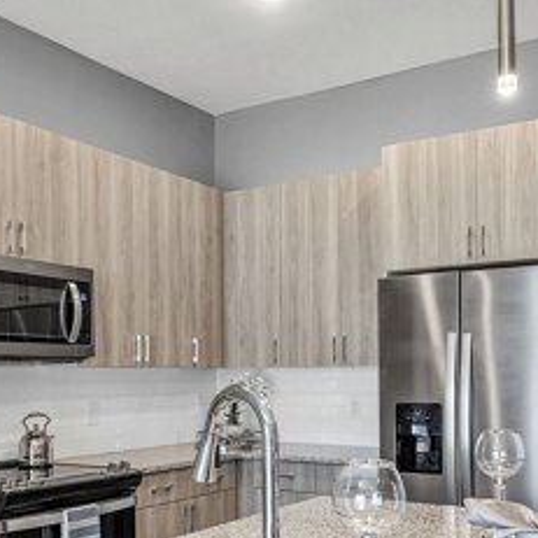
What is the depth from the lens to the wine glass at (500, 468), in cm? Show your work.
Opposite edges: (499, 427), (499, 500)
Actual span parallel to the image plane ≈ 17.5 cm
Apparent span = 500 − 427 = 73 px
Focal length ≈ 810 px
Distance = focal length × actual span / apparent span = 810 × 17.5 / 73 = 194.2 cm
